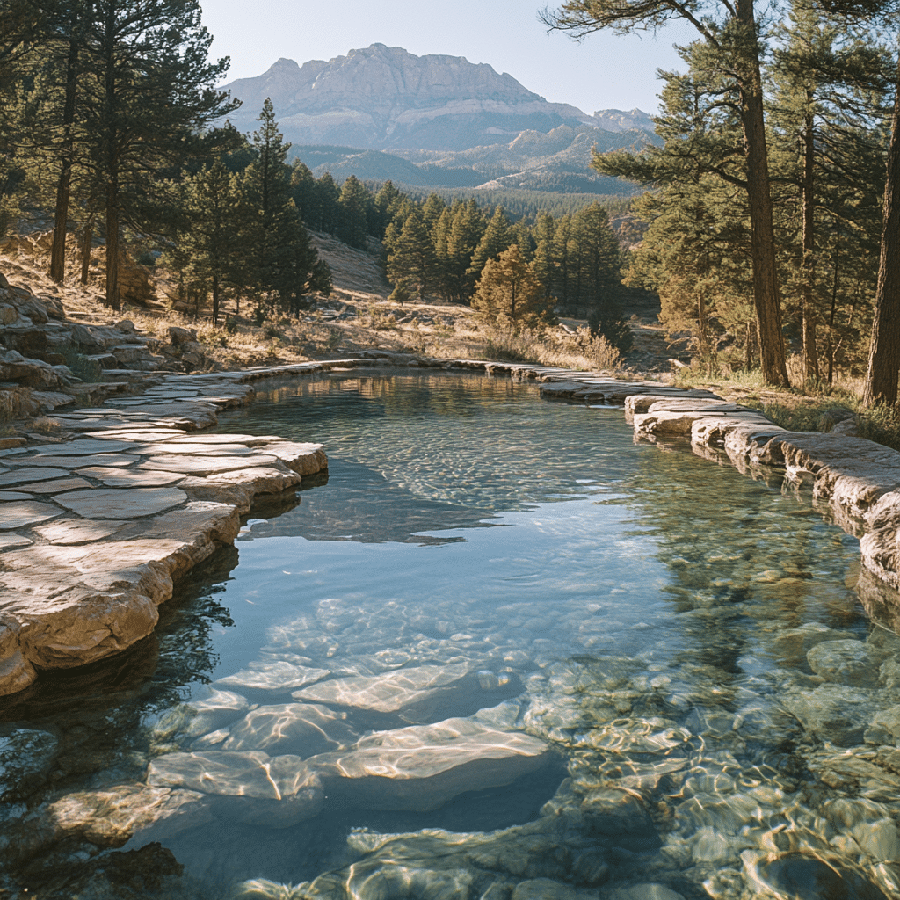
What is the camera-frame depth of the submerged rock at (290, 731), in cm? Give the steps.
Edges: (235, 724), (359, 736)
Physical span parallel to the image plane: about 36.0 cm
Span in pixels = sqrt((359 - 235)^2 + (736 - 724)^2) = 125 px
Focal length: about 640 px
Distance = focal length * physical span / span in pixels = 640 * 36.0 / 125 = 184.3 cm
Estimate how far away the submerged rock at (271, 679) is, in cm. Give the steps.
Edges: (217, 680), (319, 680)
Physical span parallel to the image plane: about 34.0 cm
Span in pixels = 319 - 217 = 102 px
Distance = focal length * physical span / span in pixels = 640 * 34.0 / 102 = 213.3 cm
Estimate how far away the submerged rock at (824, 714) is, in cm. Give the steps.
Edges: (785, 705), (874, 705)
Physical span parallel to the image plane: about 27.0 cm
Span in pixels = 874 - 785 = 89 px
Distance = focal length * physical span / span in pixels = 640 * 27.0 / 89 = 194.2 cm
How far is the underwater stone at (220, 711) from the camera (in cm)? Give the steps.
Edges: (182, 733), (248, 702)
Physical span parallel to the image plane: about 21.8 cm
Span in pixels = sqrt((248 - 182)^2 + (733 - 702)^2) = 73 px
Distance = focal length * physical span / span in pixels = 640 * 21.8 / 73 = 191.1 cm
